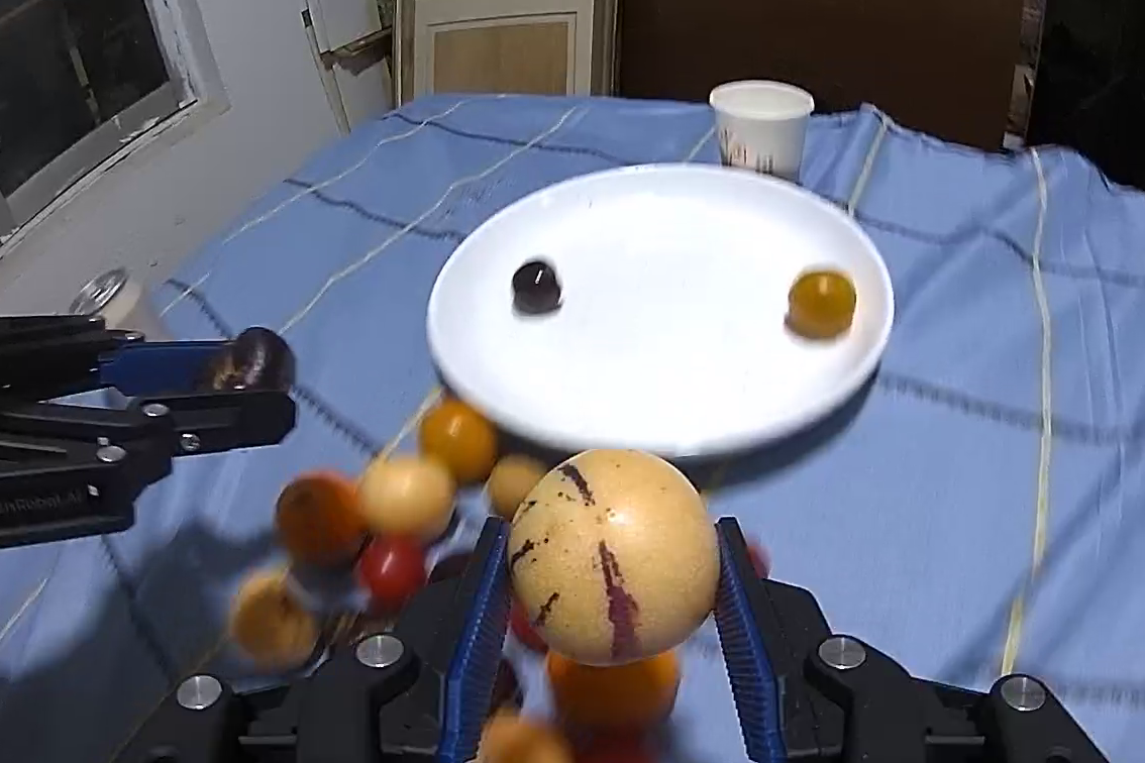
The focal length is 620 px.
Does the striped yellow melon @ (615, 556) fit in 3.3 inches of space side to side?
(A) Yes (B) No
(A)
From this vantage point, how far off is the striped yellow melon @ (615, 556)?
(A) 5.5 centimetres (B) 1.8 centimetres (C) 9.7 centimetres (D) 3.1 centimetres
(C)
